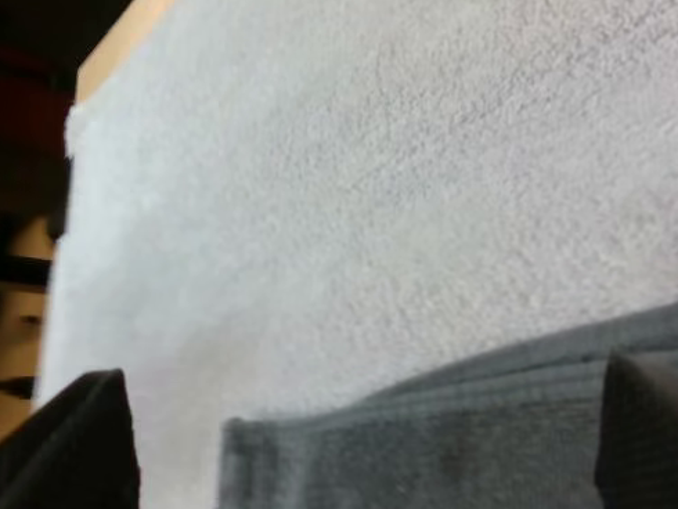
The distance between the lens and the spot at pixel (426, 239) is 283 mm.
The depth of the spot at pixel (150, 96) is 512 mm.
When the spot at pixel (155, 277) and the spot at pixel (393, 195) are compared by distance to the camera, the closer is the spot at pixel (393, 195).
